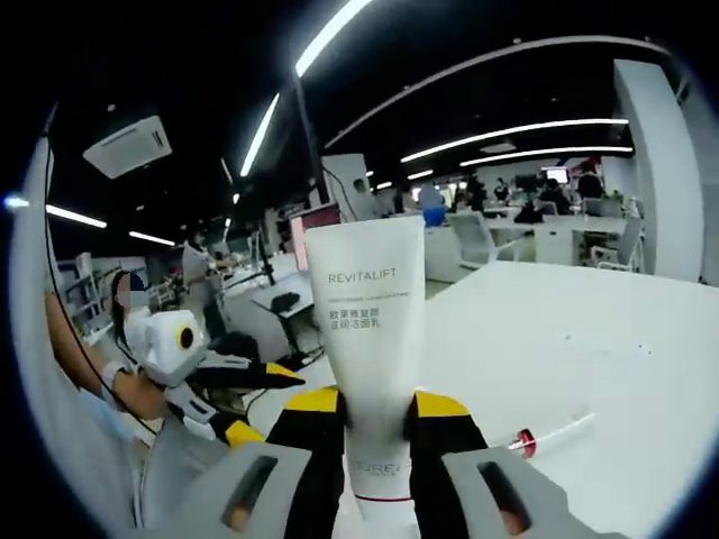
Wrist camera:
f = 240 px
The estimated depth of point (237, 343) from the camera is 1.235 m.
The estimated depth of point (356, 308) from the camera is 0.080 m.
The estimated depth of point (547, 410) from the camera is 0.255 m.
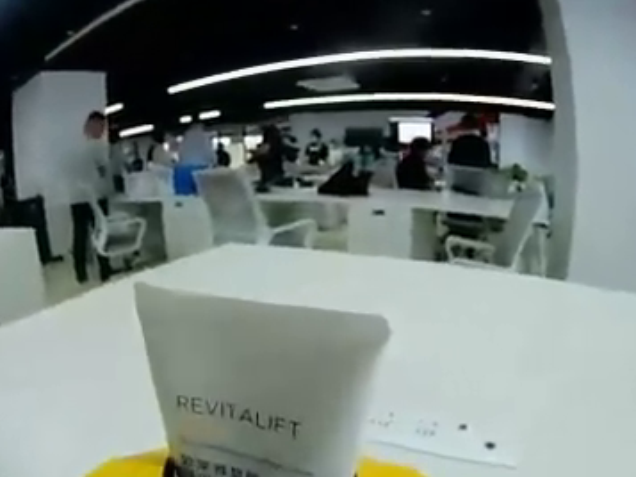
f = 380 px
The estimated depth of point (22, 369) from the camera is 0.339 m.
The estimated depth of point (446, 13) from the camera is 3.228 m.
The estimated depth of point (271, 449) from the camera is 0.070 m.
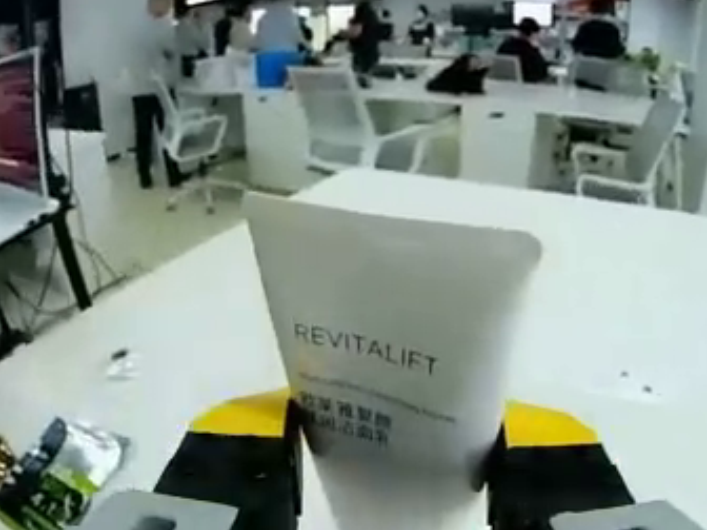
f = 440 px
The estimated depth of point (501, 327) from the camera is 0.070 m.
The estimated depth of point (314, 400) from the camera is 0.095 m.
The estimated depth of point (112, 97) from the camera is 3.822 m.
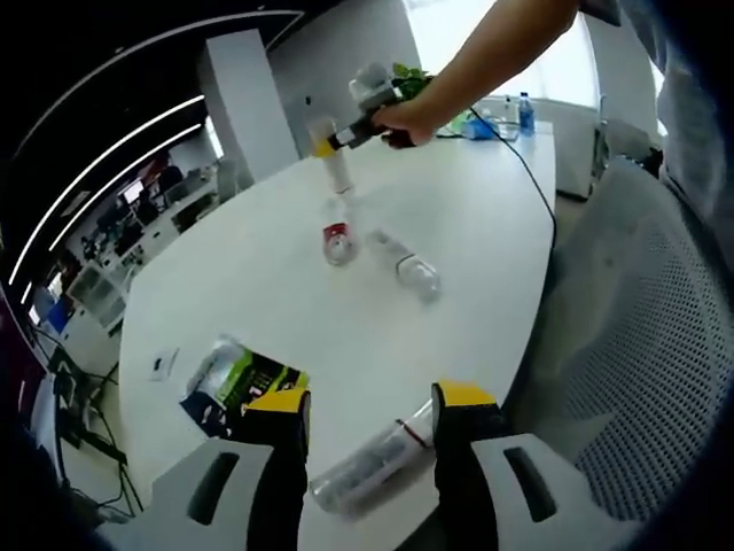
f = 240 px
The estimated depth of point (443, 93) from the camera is 0.262 m.
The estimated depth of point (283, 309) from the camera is 0.288 m.
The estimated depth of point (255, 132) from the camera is 2.220 m.
